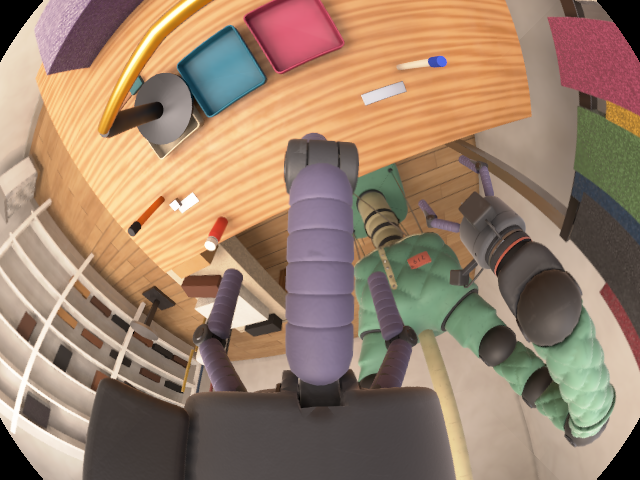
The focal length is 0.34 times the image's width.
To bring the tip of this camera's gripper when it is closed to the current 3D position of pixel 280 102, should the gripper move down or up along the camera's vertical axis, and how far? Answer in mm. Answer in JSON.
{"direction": "up", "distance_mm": 258}

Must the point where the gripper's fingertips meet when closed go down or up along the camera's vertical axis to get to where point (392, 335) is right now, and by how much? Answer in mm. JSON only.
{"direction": "down", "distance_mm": 53}

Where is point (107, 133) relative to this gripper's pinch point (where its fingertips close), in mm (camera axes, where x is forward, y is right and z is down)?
(47, -288, -150)

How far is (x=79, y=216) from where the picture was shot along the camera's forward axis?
1.299 m

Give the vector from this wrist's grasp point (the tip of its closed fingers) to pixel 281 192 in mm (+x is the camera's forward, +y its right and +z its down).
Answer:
(340, -77, -106)

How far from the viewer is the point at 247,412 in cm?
3.0

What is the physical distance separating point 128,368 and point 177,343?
3.091 feet

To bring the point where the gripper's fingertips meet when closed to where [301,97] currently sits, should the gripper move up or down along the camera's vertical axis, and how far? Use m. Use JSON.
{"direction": "up", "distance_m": 0.265}

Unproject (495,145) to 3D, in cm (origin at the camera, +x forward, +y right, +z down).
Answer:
(96.1, 107.3, -57.8)

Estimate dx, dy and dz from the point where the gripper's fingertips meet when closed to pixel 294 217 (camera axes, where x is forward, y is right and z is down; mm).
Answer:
(-88, 3, -6)

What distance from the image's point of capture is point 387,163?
437 millimetres

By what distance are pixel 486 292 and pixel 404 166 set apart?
1675mm

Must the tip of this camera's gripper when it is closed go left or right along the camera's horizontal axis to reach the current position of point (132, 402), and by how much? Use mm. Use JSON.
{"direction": "left", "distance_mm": 30}

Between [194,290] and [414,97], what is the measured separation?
4.468 ft

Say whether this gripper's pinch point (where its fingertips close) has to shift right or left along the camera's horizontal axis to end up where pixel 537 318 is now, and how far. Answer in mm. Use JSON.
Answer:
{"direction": "right", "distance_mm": 200}

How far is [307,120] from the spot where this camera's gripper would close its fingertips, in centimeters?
33.7

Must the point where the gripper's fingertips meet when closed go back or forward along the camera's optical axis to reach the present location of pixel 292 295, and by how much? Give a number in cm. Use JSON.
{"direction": "back", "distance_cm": 9.1}

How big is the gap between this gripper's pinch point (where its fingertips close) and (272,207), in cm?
38.3

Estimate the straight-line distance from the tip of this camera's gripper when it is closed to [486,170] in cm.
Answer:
26.9

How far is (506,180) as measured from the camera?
2.190 feet
